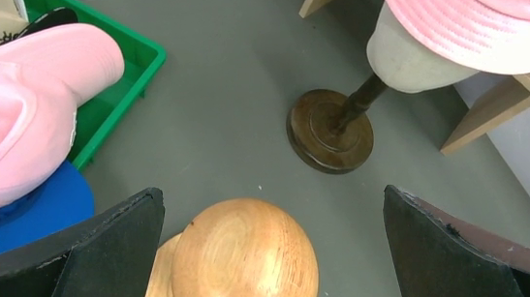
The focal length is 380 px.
<question>If the photo were rotated 360 degrees, which side would the pink cap located at (32, 98) end up on, right or left?</question>
<answer>left</answer>
<question>The pink cap located at (32, 98) would linger in the frame longest under a pan in which direction, right or left?</question>
<answer>left</answer>
